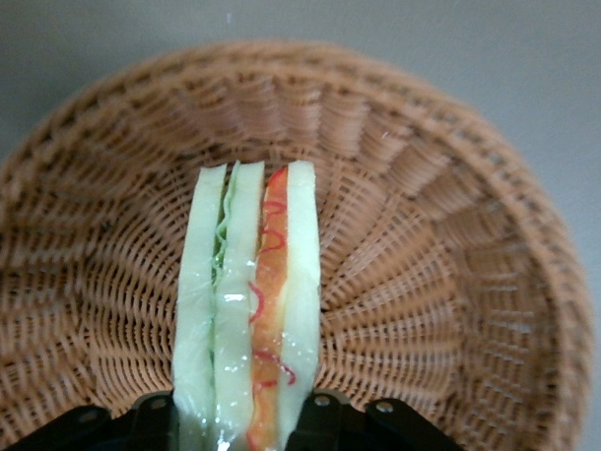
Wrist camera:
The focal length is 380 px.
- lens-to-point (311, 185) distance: 0.157m.
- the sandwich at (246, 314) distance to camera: 0.128m.
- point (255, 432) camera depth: 0.115m.
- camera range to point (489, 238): 0.181m.
